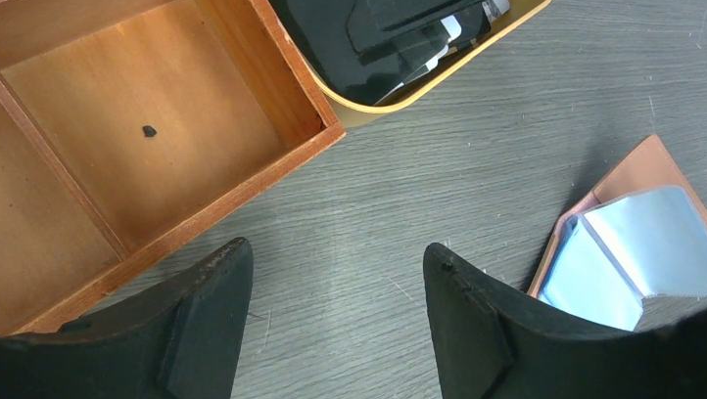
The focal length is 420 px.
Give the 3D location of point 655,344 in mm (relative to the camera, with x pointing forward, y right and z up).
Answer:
(43, 30, -15)

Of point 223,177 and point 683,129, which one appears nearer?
point 223,177

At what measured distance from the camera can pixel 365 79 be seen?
0.627 ft

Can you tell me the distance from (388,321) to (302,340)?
4.9cm

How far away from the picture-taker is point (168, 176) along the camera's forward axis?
0.177m

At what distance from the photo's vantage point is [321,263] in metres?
0.209

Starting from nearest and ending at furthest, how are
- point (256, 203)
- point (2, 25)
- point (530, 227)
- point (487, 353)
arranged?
point (487, 353) → point (2, 25) → point (256, 203) → point (530, 227)

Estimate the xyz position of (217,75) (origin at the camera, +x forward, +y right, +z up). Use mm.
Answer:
(190, -62, 56)

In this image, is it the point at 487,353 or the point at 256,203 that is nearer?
the point at 487,353

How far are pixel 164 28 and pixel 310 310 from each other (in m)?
0.144

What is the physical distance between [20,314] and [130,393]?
0.404 feet

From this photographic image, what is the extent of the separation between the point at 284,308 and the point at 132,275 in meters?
0.084

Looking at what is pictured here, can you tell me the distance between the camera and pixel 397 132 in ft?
0.776

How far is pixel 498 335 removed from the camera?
78 mm

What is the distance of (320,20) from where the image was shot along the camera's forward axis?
186mm

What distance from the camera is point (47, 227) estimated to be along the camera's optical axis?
15.6cm

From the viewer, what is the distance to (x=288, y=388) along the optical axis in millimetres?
197

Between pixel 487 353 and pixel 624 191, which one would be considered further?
pixel 624 191

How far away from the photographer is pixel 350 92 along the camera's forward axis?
0.627 ft

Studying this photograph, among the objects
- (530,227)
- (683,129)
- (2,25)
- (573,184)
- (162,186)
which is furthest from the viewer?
(683,129)

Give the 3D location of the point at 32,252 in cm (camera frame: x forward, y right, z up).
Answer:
(15.3, -11.9, -2.0)

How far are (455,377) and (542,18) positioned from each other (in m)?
0.283
